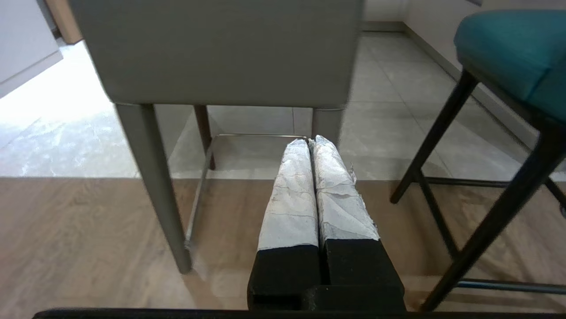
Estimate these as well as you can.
- So how far away from us is point column 95, row 38 in this picture?
- 0.372 m
- is point column 505, row 175 behind point column 376, row 57 depth-wise
- nope
- Is point column 88, row 160 more in the foreground than point column 122, row 114?
- nope
- Which is more close to camera, point column 198, row 273 or point column 519, row 21?
- point column 519, row 21
